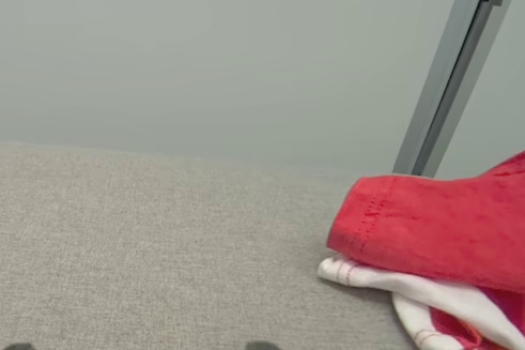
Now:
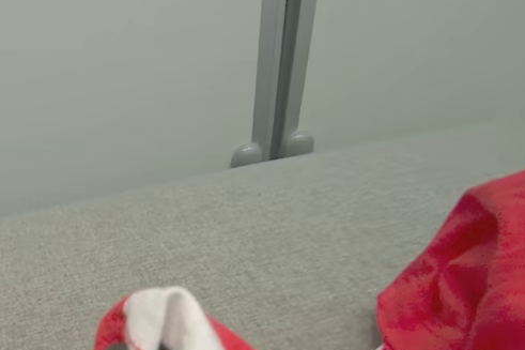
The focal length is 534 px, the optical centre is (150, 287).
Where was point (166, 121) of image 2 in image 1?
[322, 142]
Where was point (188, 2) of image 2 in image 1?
[370, 53]
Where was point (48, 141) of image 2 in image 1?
[226, 131]
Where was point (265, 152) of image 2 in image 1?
hidden
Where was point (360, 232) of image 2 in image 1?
hidden
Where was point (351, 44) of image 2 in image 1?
[498, 123]
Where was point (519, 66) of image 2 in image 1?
out of view
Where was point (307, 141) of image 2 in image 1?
hidden
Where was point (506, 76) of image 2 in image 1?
out of view
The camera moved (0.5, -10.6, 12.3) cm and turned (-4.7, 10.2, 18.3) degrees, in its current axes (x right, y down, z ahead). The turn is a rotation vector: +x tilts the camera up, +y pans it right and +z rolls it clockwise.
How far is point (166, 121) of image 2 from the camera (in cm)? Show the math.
In image 1: (322, 142)
Lens distortion: small
Corrected for the turn = (322, 142) rotated by (4.7, -10.2, -18.3) degrees = (167, 68)
Parallax in y = 68 − 121 = -53 px
Pixels from centre = 68 − 287 = -219 px
Depth = (focal length × move down − pixels from centre × move ahead) ÷ parallax = (534 × (-10.6) − (-219) × 12.3) ÷ (-53) = (-5660.4 − (-2693.7)) ÷ (-53) = -2966.7 ÷ (-53) = 56.0 cm
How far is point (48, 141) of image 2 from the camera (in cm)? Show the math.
In image 1: (226, 131)
Lens distortion: small
Corrected for the turn = (226, 131) rotated by (4.7, -10.2, -18.3) degrees = (71, 82)
Parallax in y = 82 − 141 = -59 px
Pixels from centre = 82 − 287 = -205 px
Depth = (focal length × move down − pixels from centre × move ahead) ÷ parallax = (534 × (-10.6) − (-205) × 12.3) ÷ (-59) = (-5660.4 − (-2521.5)) ÷ (-59) = -3138.9 ÷ (-59) = 53.2 cm
